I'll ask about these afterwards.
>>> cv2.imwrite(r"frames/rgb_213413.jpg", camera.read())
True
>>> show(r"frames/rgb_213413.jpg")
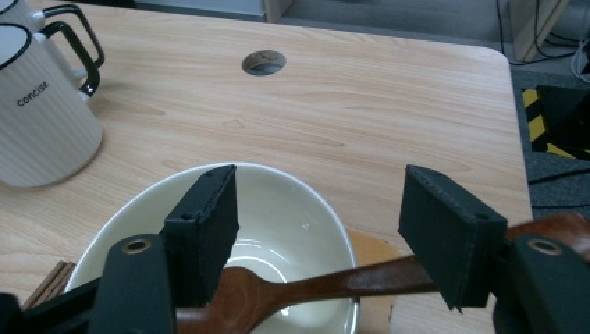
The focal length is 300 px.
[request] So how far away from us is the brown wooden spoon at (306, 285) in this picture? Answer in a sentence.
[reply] Along the camera's viewing axis, the brown wooden spoon at (306, 285) is 12.4 centimetres out.
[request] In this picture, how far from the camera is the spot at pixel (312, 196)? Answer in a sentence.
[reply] In camera coordinates, the spot at pixel (312, 196) has a depth of 14.5 centimetres.
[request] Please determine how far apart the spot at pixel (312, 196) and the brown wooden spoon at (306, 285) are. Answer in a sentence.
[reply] The actual distance between the spot at pixel (312, 196) and the brown wooden spoon at (306, 285) is close to 4.1 centimetres.
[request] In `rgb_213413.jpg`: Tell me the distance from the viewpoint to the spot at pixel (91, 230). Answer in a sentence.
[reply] In camera coordinates, the spot at pixel (91, 230) has a depth of 21.9 centimetres.
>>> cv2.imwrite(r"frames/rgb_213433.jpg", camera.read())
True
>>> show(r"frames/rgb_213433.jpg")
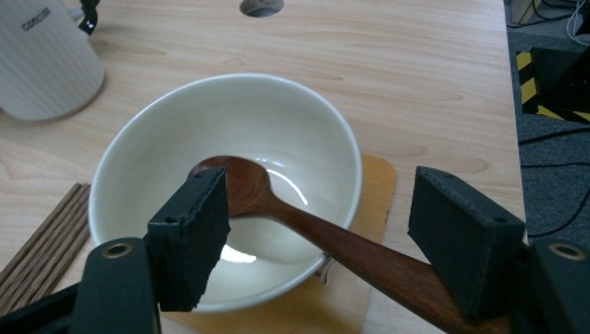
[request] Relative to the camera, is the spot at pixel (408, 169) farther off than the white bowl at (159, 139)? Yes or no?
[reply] yes
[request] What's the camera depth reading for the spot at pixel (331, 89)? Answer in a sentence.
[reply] From the viewpoint of this photo, the spot at pixel (331, 89) is 25.6 centimetres away.
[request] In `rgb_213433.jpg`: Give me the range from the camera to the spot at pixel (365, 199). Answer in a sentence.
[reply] The depth of the spot at pixel (365, 199) is 19.5 centimetres.
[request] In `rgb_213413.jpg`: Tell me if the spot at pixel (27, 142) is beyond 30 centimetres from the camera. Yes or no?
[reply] no
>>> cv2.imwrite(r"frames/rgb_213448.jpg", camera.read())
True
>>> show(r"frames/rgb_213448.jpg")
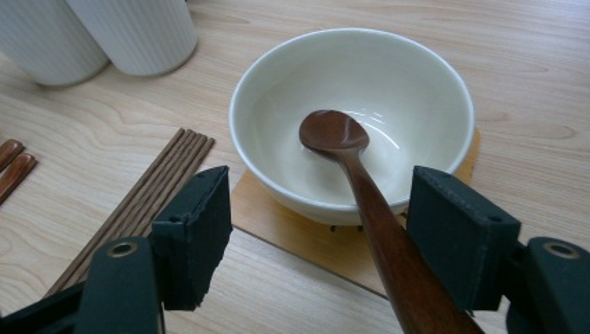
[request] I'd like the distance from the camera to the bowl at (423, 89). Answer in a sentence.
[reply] The picture puts the bowl at (423, 89) at a depth of 17.5 centimetres.
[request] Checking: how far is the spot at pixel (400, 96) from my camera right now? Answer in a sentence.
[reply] In this image, the depth of the spot at pixel (400, 96) is roughly 19.1 centimetres.
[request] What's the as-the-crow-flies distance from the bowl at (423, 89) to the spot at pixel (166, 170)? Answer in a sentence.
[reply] The real-world distance between the bowl at (423, 89) and the spot at pixel (166, 170) is approximately 18.2 centimetres.
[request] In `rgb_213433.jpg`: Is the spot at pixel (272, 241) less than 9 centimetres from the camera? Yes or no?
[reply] no
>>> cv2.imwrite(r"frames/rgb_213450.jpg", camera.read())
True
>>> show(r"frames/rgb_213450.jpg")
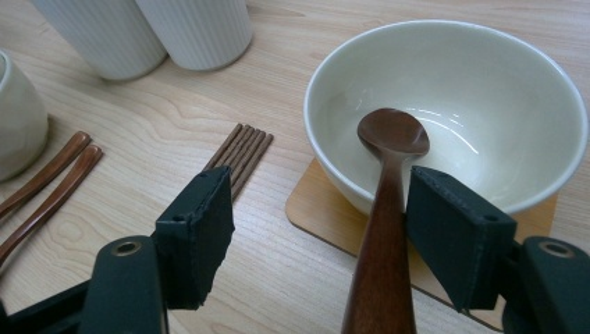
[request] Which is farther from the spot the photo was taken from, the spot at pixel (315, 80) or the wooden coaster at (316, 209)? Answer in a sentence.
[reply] Of the spot at pixel (315, 80) and the wooden coaster at (316, 209), the one sitting further away is the wooden coaster at (316, 209).
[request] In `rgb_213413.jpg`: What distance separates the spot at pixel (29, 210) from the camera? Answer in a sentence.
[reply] From the lens, the spot at pixel (29, 210) is about 23.3 centimetres away.
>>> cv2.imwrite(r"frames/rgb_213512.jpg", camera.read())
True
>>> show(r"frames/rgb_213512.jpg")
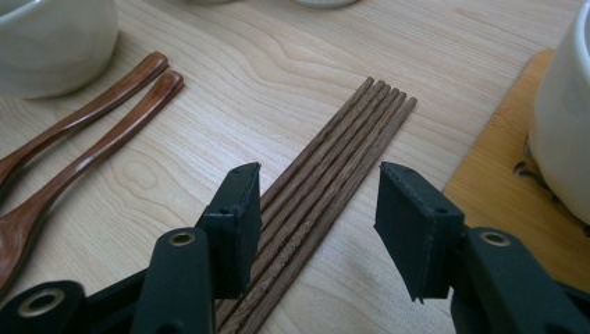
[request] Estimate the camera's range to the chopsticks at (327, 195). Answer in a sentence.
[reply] Along the camera's viewing axis, the chopsticks at (327, 195) are 15.0 centimetres out.
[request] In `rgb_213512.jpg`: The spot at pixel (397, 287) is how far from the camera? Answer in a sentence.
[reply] The distance between the lens and the spot at pixel (397, 287) is 13.1 centimetres.
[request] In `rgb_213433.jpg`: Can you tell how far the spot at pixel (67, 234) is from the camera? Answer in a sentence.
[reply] The estimated depth of the spot at pixel (67, 234) from the camera is 19.4 centimetres.
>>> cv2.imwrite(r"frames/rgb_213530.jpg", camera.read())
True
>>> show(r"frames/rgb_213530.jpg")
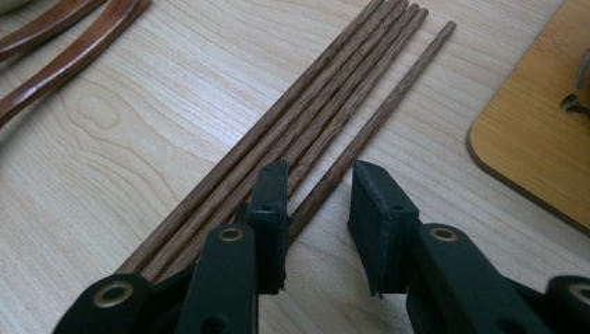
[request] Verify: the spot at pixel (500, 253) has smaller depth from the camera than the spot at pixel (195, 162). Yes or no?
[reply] yes
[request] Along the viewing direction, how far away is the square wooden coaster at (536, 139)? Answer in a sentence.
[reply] The estimated depth of the square wooden coaster at (536, 139) from the camera is 11.5 centimetres.
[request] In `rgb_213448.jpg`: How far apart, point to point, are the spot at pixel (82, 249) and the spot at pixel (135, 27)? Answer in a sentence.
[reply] As the crow flies, the spot at pixel (82, 249) to the spot at pixel (135, 27) is 17.2 centimetres.
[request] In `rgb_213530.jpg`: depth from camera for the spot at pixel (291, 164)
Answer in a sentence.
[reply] The spot at pixel (291, 164) is at a depth of 11.7 centimetres.
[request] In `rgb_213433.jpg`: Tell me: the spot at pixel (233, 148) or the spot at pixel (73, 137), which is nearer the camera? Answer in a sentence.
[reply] The nearer to the camera, of the spot at pixel (233, 148) and the spot at pixel (73, 137), is the spot at pixel (233, 148).
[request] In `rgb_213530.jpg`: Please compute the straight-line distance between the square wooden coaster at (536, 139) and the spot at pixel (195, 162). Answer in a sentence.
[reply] Going straight from the square wooden coaster at (536, 139) to the spot at pixel (195, 162) covers 13.4 centimetres.
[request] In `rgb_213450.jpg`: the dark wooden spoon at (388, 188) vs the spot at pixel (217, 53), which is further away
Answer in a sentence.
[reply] Looking at the dark wooden spoon at (388, 188) and the spot at pixel (217, 53), the one further back is the spot at pixel (217, 53).
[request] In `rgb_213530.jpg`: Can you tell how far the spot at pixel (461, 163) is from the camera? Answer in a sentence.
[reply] Looking through the camera, the spot at pixel (461, 163) is about 11.7 centimetres away.
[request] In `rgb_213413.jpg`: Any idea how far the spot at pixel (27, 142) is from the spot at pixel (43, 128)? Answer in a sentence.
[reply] The distance from the spot at pixel (27, 142) to the spot at pixel (43, 128) is 1.4 centimetres.
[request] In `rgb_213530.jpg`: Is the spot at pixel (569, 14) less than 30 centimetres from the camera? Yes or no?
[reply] yes
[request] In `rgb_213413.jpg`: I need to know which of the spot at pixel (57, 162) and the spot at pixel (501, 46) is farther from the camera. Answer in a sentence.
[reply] Seen from the camera, of the spot at pixel (57, 162) and the spot at pixel (501, 46) the further one is the spot at pixel (501, 46).
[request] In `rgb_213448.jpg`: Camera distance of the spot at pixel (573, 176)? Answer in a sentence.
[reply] The scene depth at the spot at pixel (573, 176) is 19.3 centimetres.
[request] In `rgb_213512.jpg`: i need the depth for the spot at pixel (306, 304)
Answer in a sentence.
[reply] The depth of the spot at pixel (306, 304) is 13.0 centimetres.
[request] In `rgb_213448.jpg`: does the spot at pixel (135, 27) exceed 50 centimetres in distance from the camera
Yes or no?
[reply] no
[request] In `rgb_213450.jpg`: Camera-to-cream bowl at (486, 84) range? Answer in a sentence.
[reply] The cream bowl at (486, 84) sits 17.0 centimetres from the camera.
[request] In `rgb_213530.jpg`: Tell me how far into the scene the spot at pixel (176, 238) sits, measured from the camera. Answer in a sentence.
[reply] The distance between the lens and the spot at pixel (176, 238) is 11.0 centimetres.
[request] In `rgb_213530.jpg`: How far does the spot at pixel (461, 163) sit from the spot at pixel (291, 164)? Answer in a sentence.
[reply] The direct distance between the spot at pixel (291, 164) and the spot at pixel (461, 163) works out to 6.6 centimetres.
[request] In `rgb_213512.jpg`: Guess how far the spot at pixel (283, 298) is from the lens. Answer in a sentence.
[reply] The distance from the camera to the spot at pixel (283, 298) is 13.2 centimetres.
